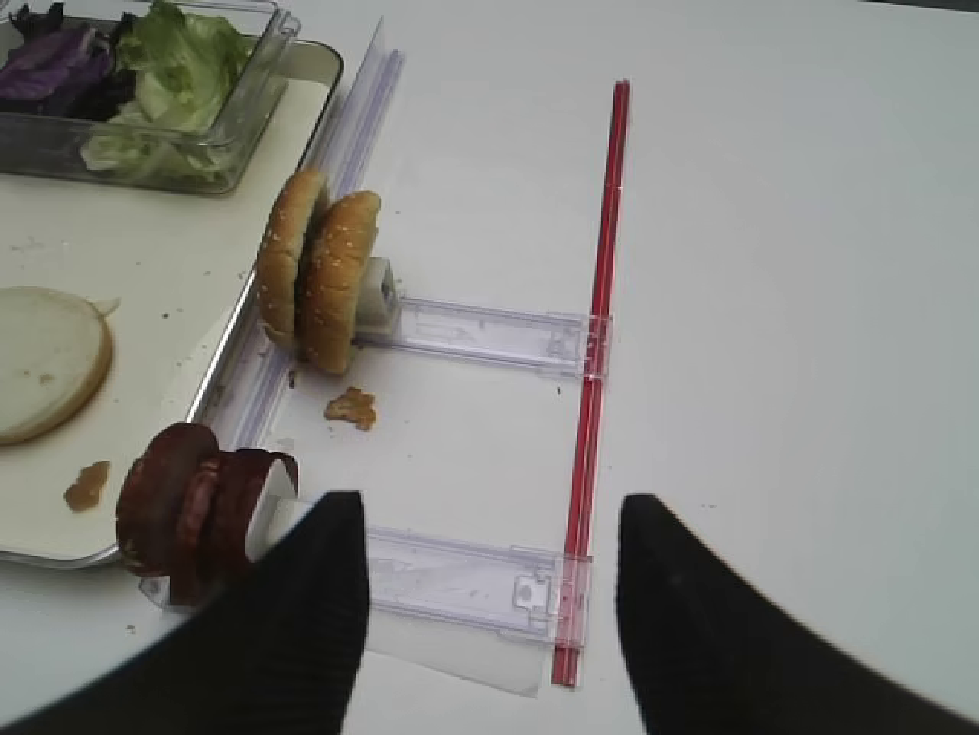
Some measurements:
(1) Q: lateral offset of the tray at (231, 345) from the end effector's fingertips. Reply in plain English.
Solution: Roughly 13.3 centimetres to the left for the tray at (231, 345).
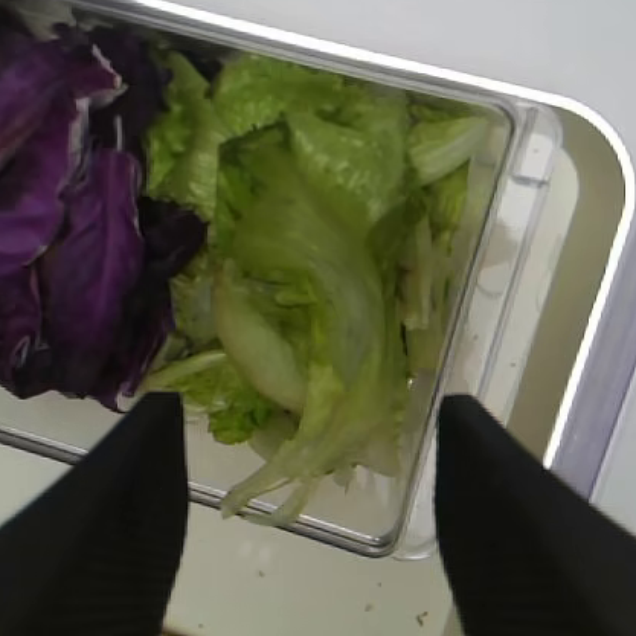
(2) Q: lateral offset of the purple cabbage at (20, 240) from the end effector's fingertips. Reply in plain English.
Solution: Roughly 9.2 centimetres to the left for the purple cabbage at (20, 240).
